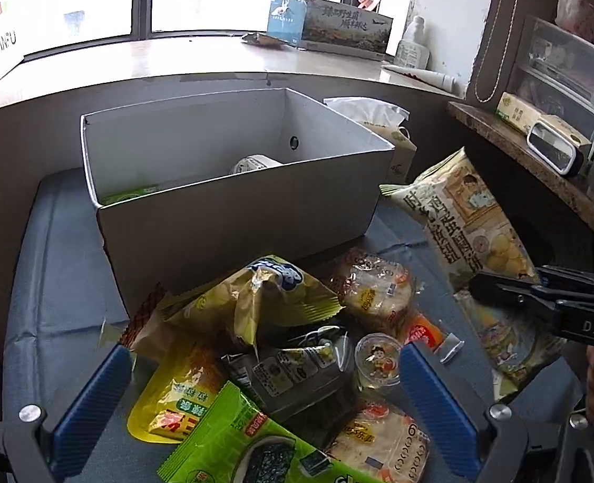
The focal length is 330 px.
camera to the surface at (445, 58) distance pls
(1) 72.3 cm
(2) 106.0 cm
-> 1
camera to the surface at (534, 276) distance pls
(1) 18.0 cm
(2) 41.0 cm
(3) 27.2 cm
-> 1
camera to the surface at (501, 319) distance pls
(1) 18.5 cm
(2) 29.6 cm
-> 1
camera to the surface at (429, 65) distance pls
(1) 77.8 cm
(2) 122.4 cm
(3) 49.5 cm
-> 1
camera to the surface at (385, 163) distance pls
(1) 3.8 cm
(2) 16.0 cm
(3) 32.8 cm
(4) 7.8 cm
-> 3
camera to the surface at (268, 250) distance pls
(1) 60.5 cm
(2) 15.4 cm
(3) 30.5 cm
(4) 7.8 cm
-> 3
